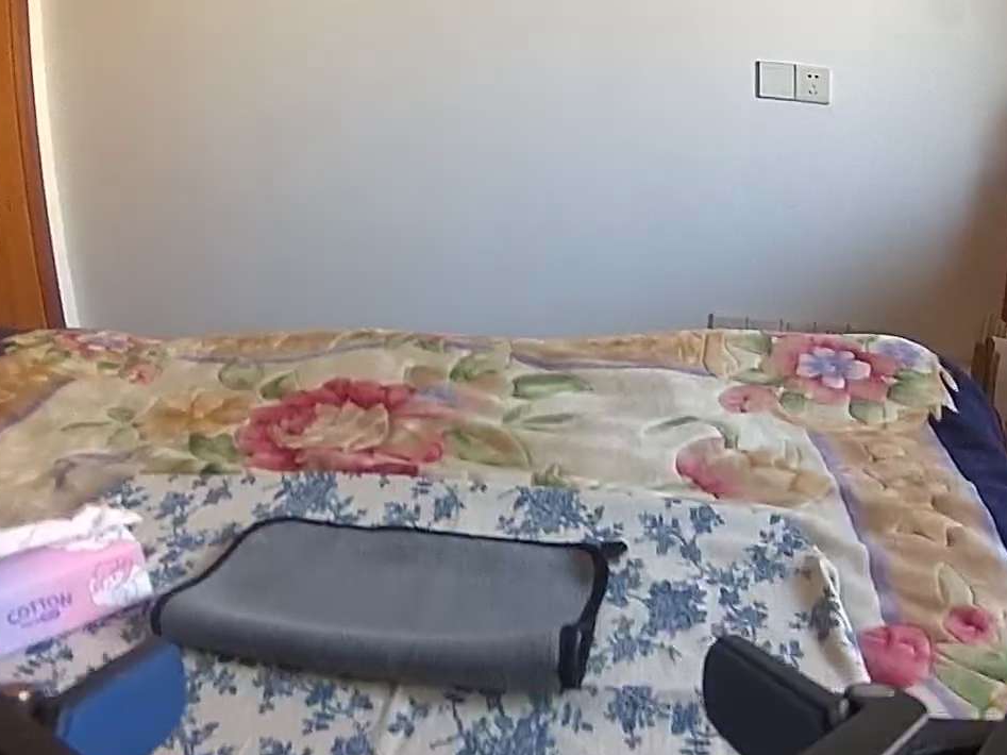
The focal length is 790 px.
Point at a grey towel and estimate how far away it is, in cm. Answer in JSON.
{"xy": [422, 607], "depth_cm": 53.8}
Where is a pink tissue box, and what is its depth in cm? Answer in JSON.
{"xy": [27, 598], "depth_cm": 49.5}
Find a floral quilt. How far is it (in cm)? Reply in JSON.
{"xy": [789, 502], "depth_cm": 69.4}
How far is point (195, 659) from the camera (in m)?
0.50
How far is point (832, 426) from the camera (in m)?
0.85
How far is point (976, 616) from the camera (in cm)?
52.1
